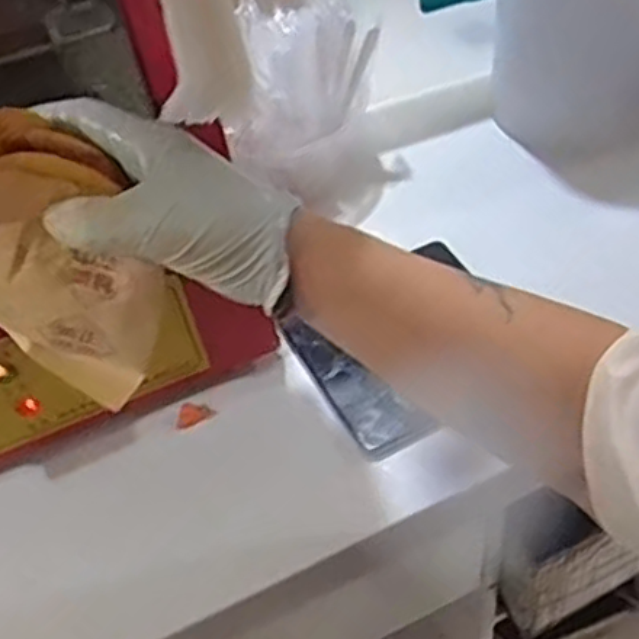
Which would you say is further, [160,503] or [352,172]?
[352,172]

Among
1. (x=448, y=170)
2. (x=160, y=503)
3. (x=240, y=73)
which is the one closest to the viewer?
(x=240, y=73)

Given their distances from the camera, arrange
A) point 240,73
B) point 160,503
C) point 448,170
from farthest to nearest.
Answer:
point 448,170
point 160,503
point 240,73

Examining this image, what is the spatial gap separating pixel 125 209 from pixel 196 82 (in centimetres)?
6.6

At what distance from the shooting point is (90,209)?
15.32 inches

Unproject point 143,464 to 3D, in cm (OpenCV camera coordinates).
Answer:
(-12.1, 10.0, 58.7)

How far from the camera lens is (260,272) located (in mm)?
401

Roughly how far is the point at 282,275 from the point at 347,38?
378 mm

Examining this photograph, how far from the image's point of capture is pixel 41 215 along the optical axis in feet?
1.288

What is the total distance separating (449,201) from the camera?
711mm

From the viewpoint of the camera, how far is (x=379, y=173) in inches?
28.52

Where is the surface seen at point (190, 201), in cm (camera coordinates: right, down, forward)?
(-6.0, -5.6, 40.7)

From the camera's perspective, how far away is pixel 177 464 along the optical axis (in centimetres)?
58.4

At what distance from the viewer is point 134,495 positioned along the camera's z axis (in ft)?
1.907

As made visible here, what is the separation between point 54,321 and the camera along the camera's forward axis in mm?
415

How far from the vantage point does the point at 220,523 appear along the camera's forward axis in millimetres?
564

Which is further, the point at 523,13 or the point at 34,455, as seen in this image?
the point at 523,13

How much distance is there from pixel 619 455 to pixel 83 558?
36.9 centimetres

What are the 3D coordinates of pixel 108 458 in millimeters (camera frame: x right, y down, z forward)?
(-145, 96, 591)

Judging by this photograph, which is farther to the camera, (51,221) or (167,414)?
(167,414)

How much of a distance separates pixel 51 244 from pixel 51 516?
0.252 metres

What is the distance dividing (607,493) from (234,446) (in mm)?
273
